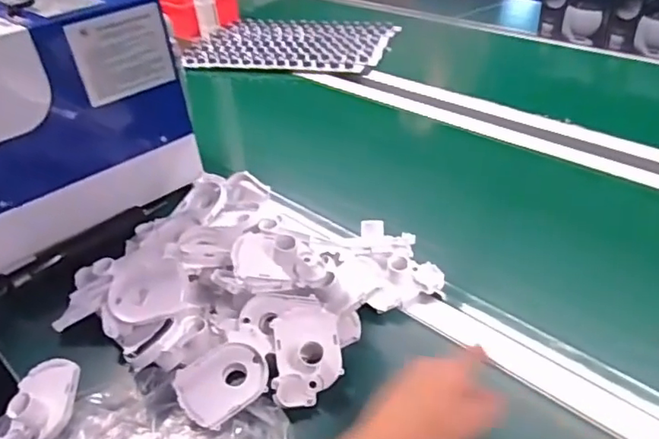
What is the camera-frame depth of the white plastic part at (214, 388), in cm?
57.1
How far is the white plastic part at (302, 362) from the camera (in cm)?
58.7
